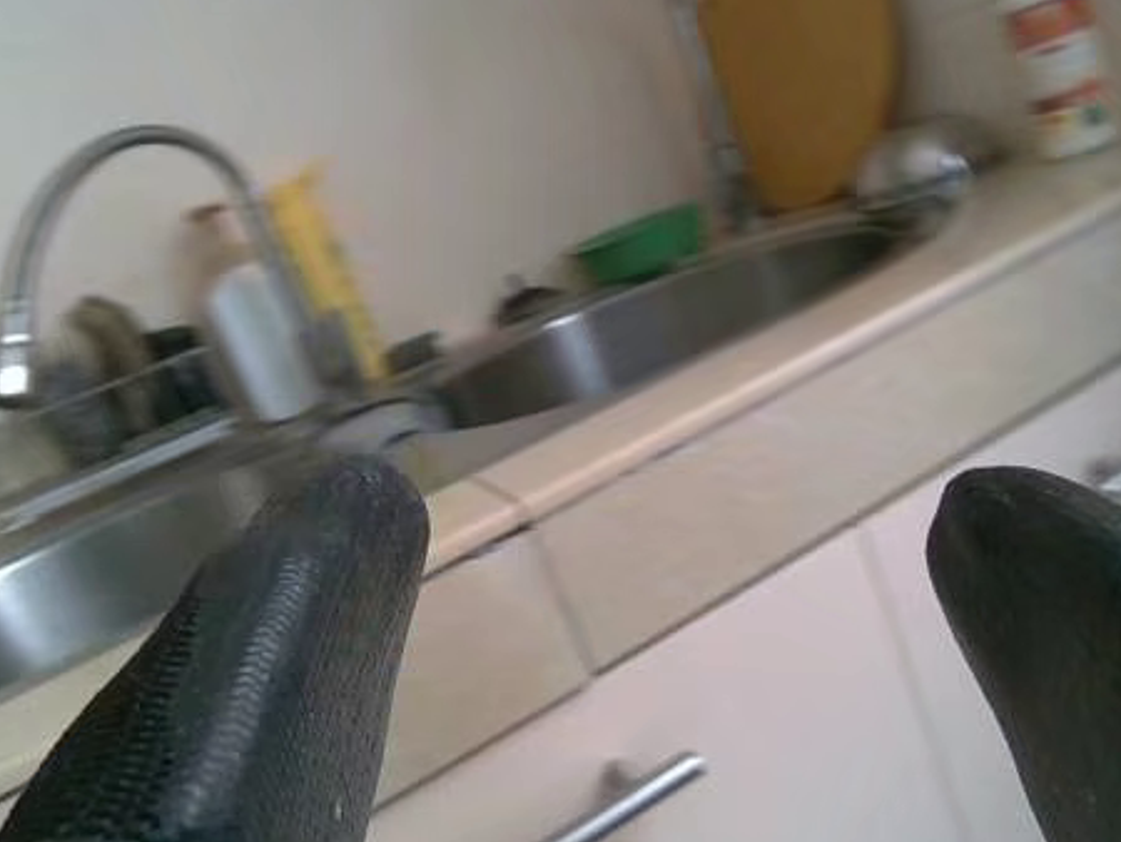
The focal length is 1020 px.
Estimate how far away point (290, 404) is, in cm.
86.0
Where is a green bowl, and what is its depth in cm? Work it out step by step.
Location: (631, 255)
Edge pixels: (588, 271), (704, 225)
Span in the image = sqrt((704 - 588)**2 + (271 - 225)**2) = 125 px
Actual span ~ 11.8 cm
Depth = focal length * actual span / span in the image = 1020 * 11.8 / 125 = 96.3 cm
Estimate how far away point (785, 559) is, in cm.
45.8
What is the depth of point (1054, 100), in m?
0.673
